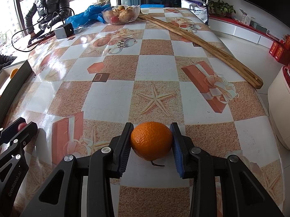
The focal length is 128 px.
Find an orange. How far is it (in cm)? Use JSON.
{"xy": [152, 140], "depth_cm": 8.6}
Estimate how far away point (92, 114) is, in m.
0.14
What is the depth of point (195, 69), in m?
0.19
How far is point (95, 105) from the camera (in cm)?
14.8
